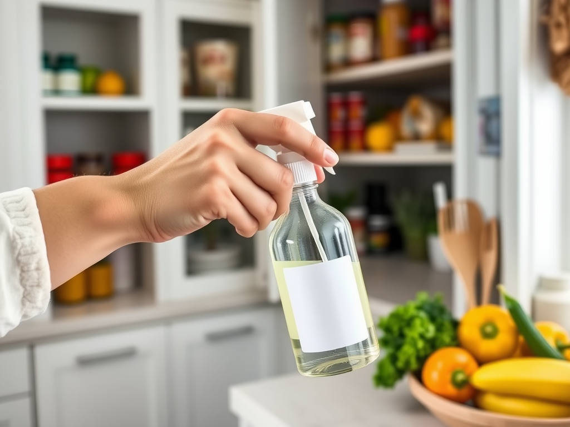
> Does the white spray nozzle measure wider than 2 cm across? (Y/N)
Y.
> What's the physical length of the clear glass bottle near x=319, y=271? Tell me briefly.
Maybe 24.2 cm.
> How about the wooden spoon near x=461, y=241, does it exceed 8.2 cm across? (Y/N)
N.
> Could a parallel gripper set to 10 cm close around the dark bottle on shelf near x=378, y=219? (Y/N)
Y.
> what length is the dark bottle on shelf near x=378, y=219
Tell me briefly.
14.4 cm or so.
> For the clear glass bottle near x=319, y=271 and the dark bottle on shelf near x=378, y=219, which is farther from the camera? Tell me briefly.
That would be the dark bottle on shelf.
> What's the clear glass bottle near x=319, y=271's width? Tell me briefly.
I'd say 7.2 cm.
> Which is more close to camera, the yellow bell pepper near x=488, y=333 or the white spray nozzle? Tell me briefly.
The white spray nozzle is closest.
